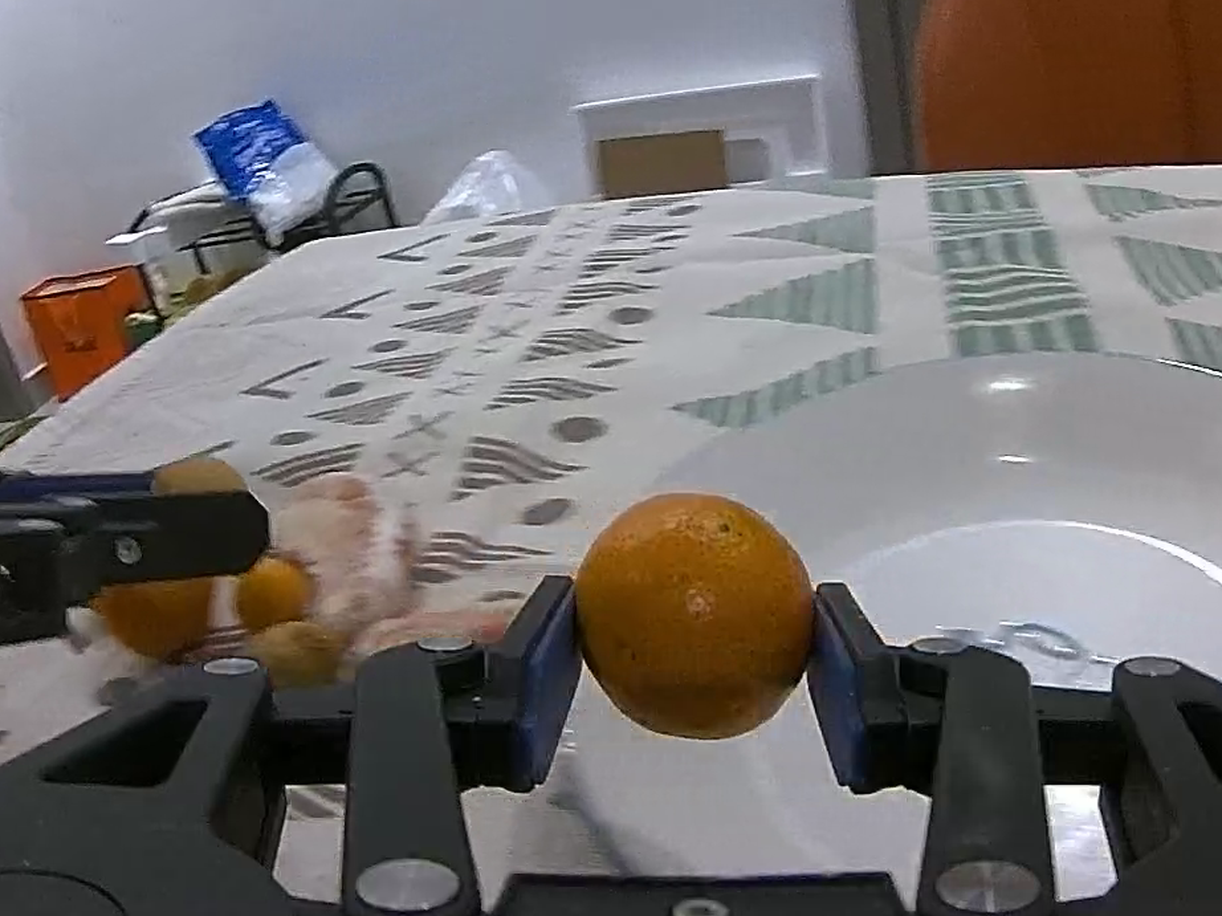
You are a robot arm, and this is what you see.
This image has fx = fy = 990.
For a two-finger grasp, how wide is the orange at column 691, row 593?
0.03 m
